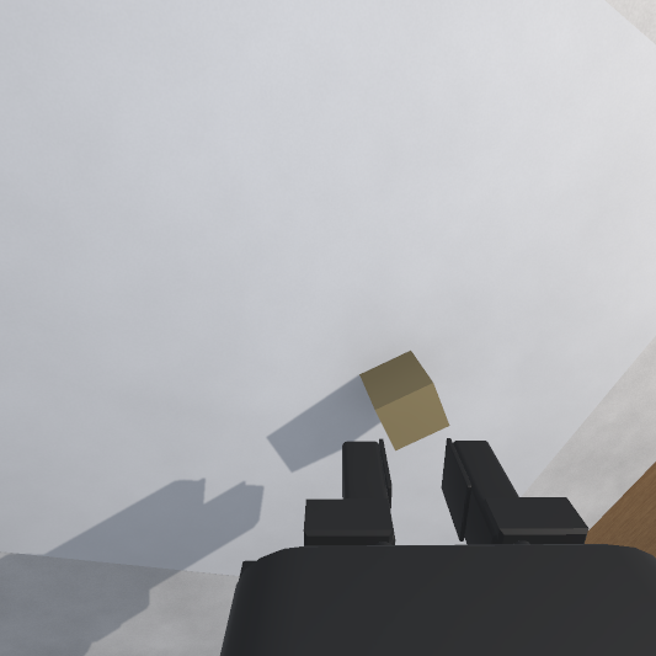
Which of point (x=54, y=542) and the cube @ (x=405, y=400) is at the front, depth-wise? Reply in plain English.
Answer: The cube @ (x=405, y=400) sits closer.
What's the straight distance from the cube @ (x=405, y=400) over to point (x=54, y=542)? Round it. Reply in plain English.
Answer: That's roughly 7in.
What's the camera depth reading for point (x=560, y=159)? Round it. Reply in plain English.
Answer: That's 6in.
